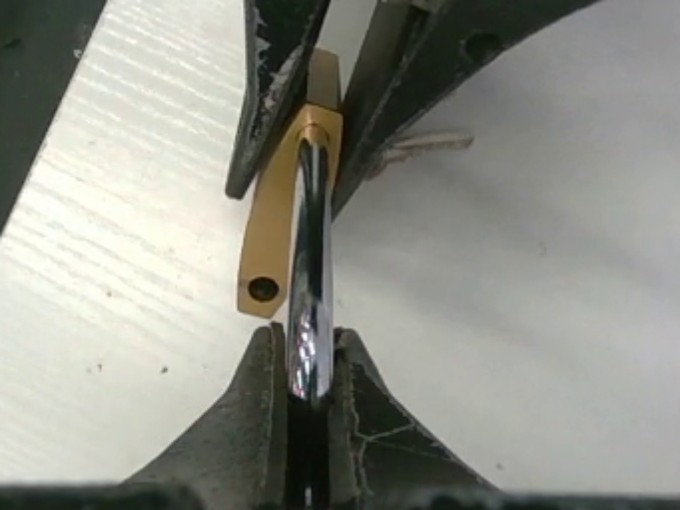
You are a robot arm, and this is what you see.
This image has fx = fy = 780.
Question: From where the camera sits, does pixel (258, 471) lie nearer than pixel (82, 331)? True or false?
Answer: True

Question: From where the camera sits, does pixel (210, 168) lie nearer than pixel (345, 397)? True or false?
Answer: False

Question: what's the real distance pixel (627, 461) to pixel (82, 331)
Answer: 178 mm

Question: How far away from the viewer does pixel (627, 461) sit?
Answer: 251 mm

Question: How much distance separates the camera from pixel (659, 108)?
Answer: 239 mm

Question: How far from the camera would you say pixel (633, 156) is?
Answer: 241 mm

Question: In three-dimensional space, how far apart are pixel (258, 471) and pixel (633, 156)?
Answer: 195 mm

